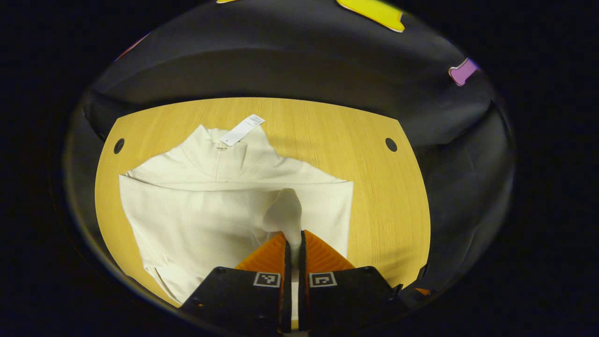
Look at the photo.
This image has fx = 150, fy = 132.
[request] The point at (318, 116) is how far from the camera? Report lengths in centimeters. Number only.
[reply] 36.6
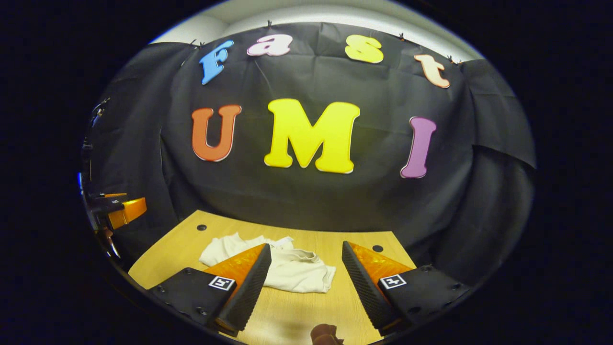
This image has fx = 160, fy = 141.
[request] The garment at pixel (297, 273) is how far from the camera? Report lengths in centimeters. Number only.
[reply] 41.8
